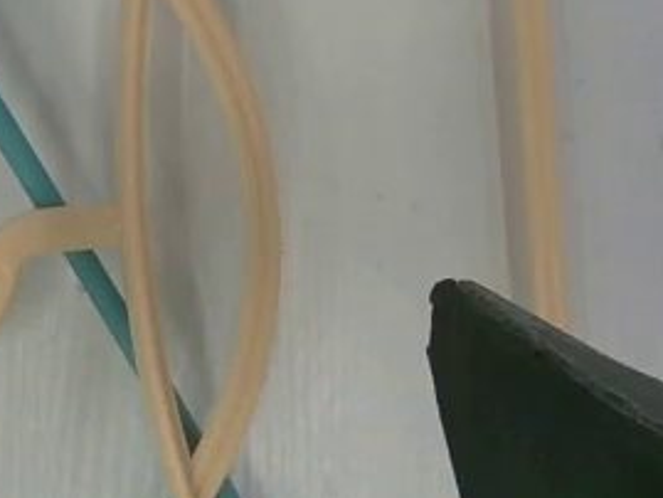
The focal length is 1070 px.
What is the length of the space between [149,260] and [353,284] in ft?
0.174

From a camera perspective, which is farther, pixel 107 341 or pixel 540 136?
pixel 540 136

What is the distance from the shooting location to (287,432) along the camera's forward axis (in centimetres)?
27.9

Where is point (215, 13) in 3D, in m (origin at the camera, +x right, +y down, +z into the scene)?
(-0.030, -0.060, 0.268)

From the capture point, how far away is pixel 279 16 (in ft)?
0.891

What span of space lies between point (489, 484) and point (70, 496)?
0.162m

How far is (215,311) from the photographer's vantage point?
0.273 meters

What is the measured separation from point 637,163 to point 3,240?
0.542ft

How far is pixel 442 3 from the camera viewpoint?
281 mm

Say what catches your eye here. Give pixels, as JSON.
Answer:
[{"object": "cream hanger", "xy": [521, 30]}]

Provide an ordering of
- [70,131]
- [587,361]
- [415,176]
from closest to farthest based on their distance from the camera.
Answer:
[587,361] → [70,131] → [415,176]

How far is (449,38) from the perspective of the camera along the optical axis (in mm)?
282

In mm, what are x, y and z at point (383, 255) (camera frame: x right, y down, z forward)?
(12, 1, 282)

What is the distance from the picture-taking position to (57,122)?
26.1 cm

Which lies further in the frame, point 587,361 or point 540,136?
point 540,136

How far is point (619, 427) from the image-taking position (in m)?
0.099

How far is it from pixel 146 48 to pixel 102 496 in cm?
11.5

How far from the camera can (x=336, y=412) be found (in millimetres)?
281
